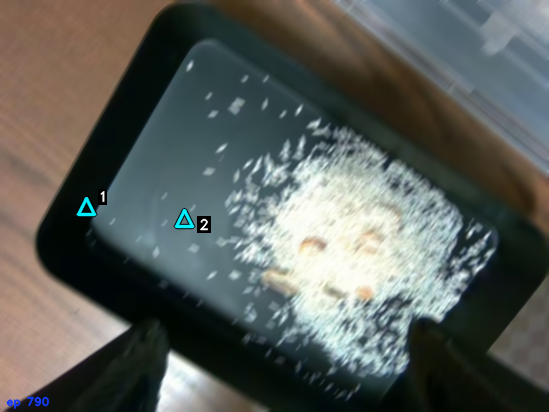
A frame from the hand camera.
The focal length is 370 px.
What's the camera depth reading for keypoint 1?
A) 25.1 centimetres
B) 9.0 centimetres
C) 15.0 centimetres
A
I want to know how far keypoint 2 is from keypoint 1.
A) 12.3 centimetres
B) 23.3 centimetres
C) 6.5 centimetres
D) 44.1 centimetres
C
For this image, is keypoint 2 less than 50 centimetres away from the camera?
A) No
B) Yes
B
